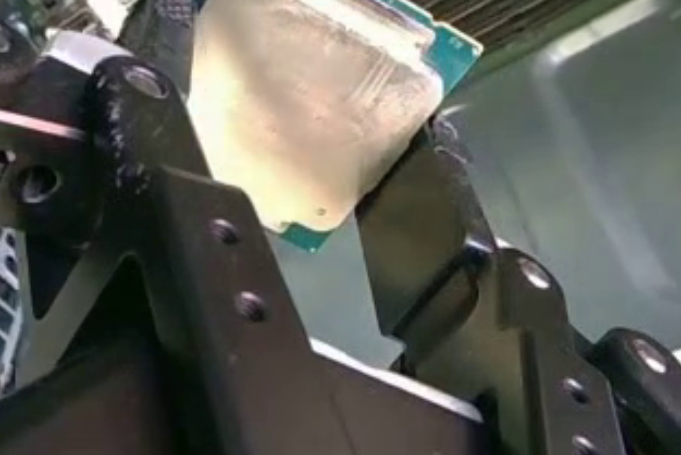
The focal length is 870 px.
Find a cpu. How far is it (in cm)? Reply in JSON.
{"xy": [323, 114], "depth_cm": 14.4}
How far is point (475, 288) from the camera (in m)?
0.117
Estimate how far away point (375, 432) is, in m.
0.082
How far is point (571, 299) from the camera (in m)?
0.231
